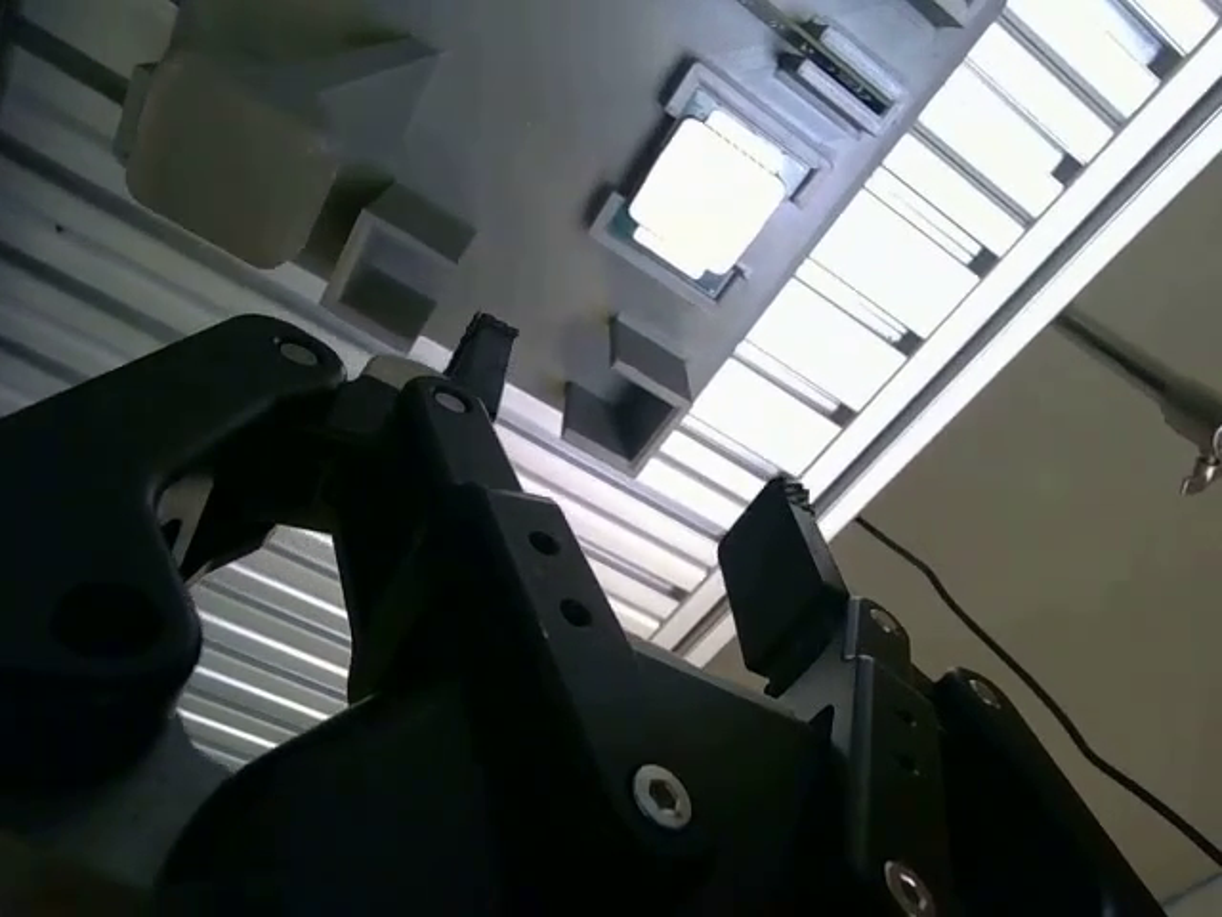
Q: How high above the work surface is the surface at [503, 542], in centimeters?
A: About 21.3 cm.
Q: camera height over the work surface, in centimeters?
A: About 27.5 cm.
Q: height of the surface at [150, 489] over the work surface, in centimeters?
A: About 21.7 cm.
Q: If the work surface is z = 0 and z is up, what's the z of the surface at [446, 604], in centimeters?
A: About 21.4 cm.
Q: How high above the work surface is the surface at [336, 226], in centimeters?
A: About 0.0 cm.
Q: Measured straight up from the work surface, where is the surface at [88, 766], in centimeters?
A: About 24.1 cm.
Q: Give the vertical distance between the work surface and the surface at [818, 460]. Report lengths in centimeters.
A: About 0.0 cm.
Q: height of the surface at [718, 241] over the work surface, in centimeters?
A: About 1.9 cm.
